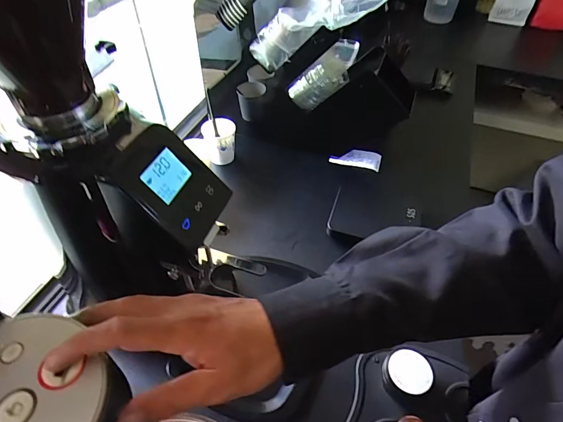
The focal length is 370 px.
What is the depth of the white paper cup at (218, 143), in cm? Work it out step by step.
Edges: (218, 117), (218, 165)
True size ≈ 10.4 cm
Size in pixels = 165 − 117 = 48 px
Distance from the camera = focal length × true size ÷ size in pixels = 370 × 10.4 ÷ 48 = 80.2 cm
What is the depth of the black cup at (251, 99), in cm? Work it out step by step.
Edges: (251, 82), (251, 122)
True size ≈ 9.7 cm
Size in pixels = 122 − 82 = 40 px
Distance from the camera = focal length × true size ÷ size in pixels = 370 × 9.7 ÷ 40 = 89.7 cm
